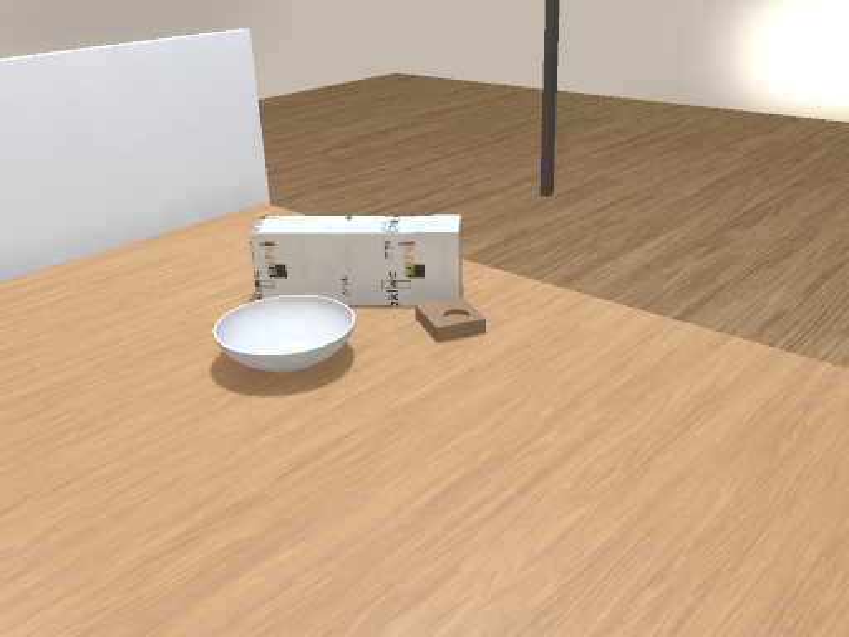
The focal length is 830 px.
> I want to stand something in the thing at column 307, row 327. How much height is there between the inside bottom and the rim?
1.6 inches
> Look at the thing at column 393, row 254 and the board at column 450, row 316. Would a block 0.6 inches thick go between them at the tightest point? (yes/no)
No
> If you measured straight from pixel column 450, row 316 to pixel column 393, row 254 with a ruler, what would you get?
4.1 inches
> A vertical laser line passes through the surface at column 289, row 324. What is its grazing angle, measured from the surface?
52 deg
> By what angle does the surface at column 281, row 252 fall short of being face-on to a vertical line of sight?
90 deg
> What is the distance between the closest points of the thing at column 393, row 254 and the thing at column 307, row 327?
2.5 inches
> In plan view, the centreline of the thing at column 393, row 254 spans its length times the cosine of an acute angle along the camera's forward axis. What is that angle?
84 deg
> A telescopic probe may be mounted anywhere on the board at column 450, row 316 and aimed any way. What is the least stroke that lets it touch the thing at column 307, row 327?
3.5 inches
